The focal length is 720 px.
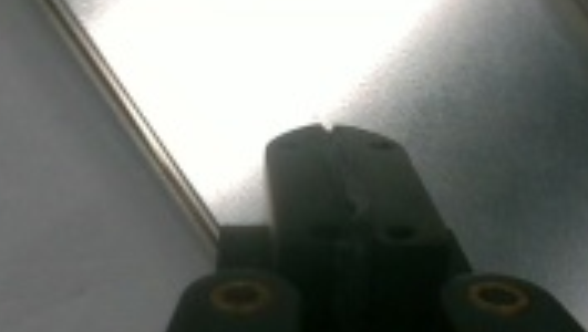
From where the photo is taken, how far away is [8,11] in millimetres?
119

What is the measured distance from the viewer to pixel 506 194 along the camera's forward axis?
0.395ft

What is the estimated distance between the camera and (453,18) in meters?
0.13

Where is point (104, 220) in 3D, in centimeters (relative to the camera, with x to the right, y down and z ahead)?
(-3.0, 0.9, 11.2)

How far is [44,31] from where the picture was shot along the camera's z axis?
0.12m

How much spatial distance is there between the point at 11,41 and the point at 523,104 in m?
0.09

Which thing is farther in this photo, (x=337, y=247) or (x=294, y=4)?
(x=294, y=4)

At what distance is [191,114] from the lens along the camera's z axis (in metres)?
0.12

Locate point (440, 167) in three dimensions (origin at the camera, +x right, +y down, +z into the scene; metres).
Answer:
(0.024, 0.001, 0.120)

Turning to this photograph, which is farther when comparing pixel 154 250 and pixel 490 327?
pixel 154 250

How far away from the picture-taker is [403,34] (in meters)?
0.12

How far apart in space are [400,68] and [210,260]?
0.148 feet

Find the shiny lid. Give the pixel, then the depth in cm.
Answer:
(523, 87), 12.6 cm

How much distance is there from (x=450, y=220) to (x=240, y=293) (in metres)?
0.05

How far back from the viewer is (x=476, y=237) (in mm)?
118

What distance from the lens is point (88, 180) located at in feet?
0.37

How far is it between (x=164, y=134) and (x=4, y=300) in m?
0.04
